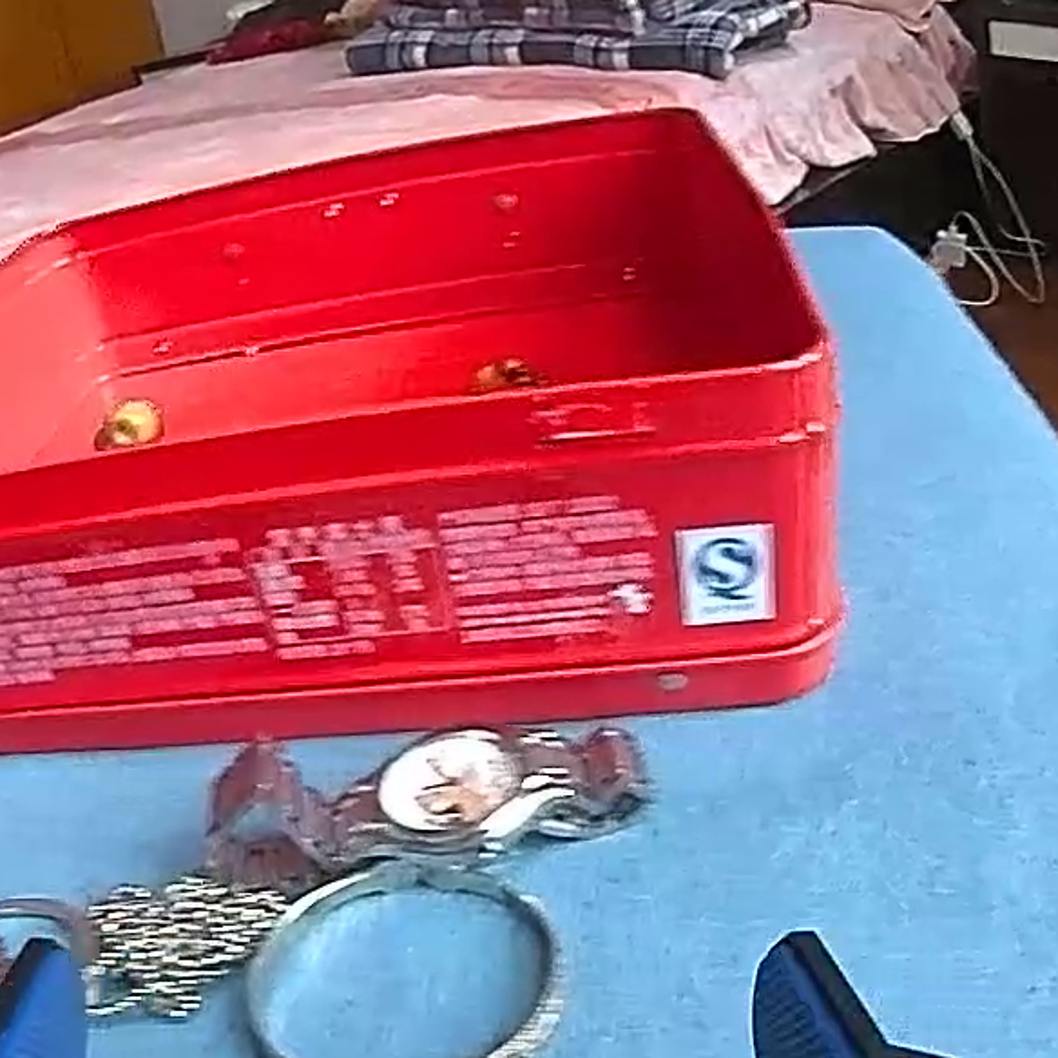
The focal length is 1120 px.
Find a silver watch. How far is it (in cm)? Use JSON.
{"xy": [464, 792], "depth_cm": 18.5}
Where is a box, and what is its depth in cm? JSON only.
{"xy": [493, 415], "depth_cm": 17.5}
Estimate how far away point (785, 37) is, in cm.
129.2
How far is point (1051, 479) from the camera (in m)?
0.25
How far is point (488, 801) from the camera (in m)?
0.18
